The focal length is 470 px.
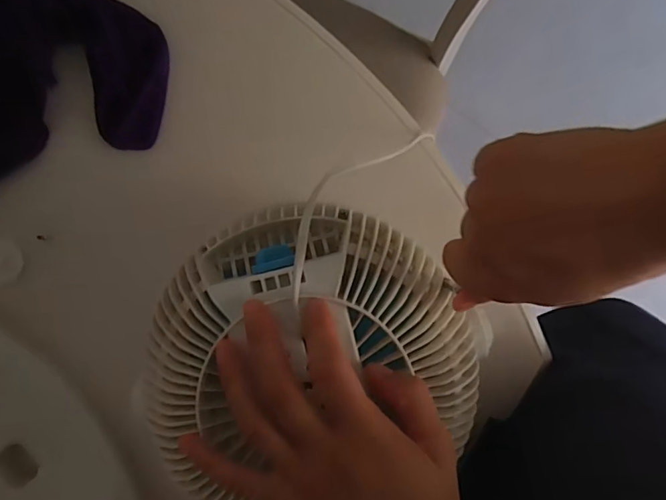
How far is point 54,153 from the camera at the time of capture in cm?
37.0

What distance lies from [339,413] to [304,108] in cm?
26.4

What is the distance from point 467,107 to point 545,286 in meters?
0.998

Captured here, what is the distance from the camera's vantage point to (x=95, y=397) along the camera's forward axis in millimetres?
381

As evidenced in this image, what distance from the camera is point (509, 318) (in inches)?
14.98

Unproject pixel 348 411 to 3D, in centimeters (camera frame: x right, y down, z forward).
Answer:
(0.7, 7.6, 22.1)

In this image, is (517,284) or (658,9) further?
(658,9)

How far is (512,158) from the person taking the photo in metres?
0.215

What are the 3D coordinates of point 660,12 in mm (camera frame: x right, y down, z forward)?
(818, -594, 1240)

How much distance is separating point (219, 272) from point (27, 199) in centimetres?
18.8

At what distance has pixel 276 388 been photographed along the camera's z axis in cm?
22.1

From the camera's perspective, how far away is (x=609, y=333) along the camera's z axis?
427 mm

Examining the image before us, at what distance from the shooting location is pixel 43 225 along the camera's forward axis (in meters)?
0.371

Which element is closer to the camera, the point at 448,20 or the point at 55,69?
the point at 55,69

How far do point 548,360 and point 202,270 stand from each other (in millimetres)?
280

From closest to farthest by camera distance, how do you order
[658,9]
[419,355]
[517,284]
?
[517,284], [419,355], [658,9]

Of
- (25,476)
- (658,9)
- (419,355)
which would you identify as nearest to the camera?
(419,355)

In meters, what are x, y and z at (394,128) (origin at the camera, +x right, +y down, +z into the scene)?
(0.049, -0.098, 0.389)

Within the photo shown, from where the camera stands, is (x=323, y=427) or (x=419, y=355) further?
(x=419, y=355)

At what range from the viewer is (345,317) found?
0.251m

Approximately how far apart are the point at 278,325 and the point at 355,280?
0.167 ft

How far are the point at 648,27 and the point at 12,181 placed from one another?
4.822 feet

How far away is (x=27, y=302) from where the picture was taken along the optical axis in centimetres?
37.0
